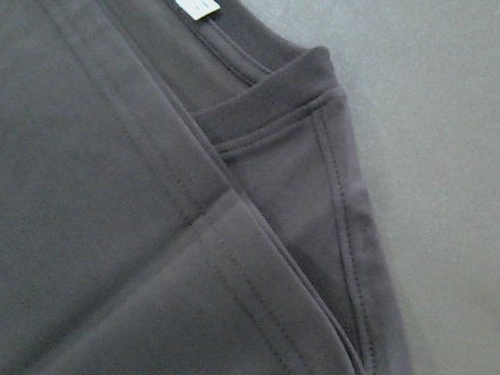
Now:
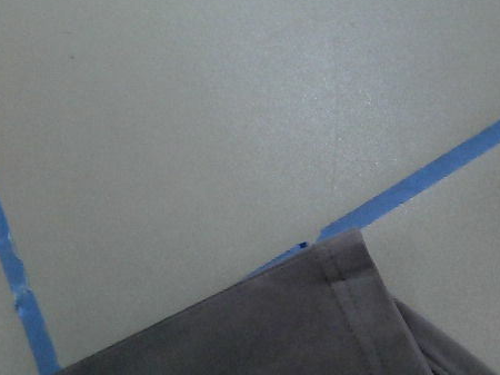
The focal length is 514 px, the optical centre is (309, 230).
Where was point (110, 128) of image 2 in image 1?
out of view
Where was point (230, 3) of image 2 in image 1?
out of view
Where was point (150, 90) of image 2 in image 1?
out of view
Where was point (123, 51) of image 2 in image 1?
out of view
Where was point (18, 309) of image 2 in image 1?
out of view
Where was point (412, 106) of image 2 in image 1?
out of view
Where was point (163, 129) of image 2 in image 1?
out of view
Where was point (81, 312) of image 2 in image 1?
out of view
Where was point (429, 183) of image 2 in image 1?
out of view
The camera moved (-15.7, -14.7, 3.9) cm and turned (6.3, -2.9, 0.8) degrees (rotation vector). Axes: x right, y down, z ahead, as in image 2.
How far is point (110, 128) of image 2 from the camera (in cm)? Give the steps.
Same point in image 1: out of view, so can't triangulate
Depth: about 28.5 cm
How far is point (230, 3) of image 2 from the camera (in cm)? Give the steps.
Same point in image 1: out of view, so can't triangulate
Depth: about 30.6 cm
